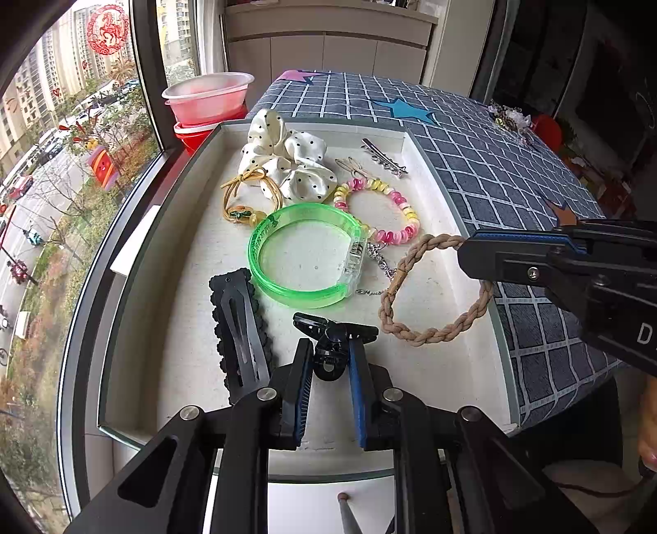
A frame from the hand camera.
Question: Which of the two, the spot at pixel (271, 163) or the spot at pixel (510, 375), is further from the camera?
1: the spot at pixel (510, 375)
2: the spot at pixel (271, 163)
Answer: 2: the spot at pixel (271, 163)

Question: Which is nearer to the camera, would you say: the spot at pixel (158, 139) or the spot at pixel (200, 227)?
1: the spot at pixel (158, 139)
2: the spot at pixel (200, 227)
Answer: 2: the spot at pixel (200, 227)

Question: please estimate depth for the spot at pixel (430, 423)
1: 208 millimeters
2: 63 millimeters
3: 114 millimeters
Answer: 2: 63 millimeters

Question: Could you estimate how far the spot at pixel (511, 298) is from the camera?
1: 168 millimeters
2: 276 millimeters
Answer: 1: 168 millimeters

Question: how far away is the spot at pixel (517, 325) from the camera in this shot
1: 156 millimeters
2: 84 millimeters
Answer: 1: 156 millimeters

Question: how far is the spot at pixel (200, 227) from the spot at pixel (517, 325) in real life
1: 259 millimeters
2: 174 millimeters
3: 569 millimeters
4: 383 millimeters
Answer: 1: 259 millimeters

